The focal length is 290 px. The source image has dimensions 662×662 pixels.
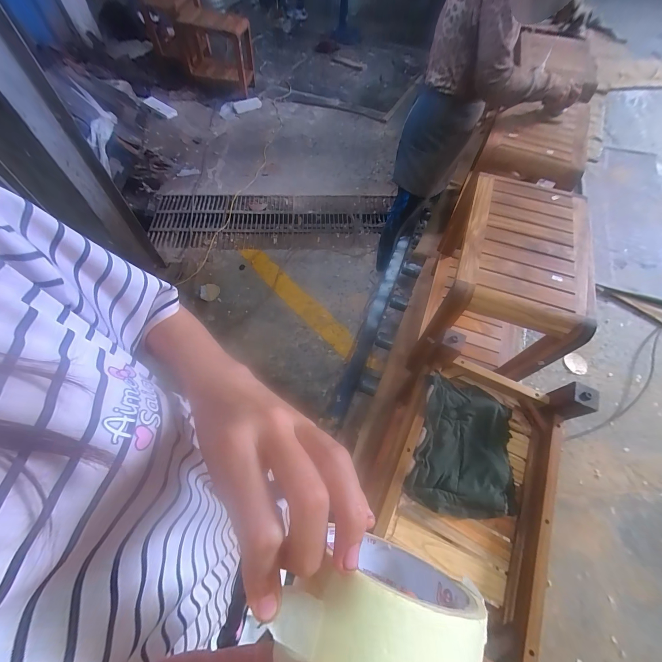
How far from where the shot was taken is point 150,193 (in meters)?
2.190

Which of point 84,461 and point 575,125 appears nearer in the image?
point 84,461

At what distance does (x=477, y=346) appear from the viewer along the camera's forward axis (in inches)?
36.53

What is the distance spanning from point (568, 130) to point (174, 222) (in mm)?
2173

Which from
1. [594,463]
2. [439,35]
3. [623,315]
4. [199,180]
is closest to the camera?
[439,35]

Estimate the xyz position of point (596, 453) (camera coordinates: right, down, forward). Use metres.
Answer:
(1.230, 0.567, 1.339)

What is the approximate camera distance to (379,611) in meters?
0.108

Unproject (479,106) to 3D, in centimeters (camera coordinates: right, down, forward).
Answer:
(49.9, -75.7, 97.5)

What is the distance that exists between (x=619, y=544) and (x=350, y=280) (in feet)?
5.506

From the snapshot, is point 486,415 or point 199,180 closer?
point 486,415

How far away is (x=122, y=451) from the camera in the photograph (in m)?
0.160

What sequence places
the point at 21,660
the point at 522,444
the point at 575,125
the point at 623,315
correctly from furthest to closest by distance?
the point at 623,315, the point at 575,125, the point at 522,444, the point at 21,660

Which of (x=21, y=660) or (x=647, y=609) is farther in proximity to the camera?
(x=647, y=609)

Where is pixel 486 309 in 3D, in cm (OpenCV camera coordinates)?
(36.2, -4.9, 67.5)

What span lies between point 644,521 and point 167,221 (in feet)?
9.887

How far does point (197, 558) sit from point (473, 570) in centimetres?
51.9

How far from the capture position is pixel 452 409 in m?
0.633

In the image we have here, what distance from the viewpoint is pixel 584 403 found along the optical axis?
550mm

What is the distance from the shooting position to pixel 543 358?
725 mm

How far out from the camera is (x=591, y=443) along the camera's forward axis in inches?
53.54

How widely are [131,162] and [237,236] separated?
1.062m

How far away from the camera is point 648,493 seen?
1.270m

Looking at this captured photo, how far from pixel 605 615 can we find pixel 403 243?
162.7 cm
